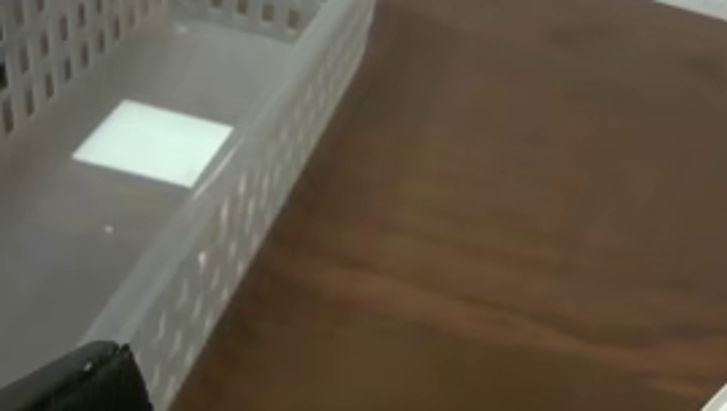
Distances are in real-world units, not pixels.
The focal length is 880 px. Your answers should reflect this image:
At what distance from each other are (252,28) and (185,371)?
0.714ft

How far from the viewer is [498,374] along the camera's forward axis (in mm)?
321

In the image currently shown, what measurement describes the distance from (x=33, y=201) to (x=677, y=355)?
0.251m

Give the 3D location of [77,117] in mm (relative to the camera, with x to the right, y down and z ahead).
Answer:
(-118, -39, 399)

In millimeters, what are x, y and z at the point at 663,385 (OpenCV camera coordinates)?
(113, 68, 325)

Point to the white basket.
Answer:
(228, 193)

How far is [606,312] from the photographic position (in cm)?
35.0

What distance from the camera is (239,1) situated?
0.459 meters

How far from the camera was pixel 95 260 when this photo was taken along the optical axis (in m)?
0.339

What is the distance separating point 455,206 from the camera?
0.390 meters

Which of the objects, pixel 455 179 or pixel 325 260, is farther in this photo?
pixel 455 179

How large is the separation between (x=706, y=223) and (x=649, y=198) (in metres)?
0.029

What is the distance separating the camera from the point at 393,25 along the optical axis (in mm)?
503

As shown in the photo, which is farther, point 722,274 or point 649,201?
point 649,201

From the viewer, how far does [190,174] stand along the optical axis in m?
0.380

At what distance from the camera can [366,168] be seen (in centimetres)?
40.2

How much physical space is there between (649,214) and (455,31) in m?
0.172

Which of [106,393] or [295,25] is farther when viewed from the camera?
[295,25]
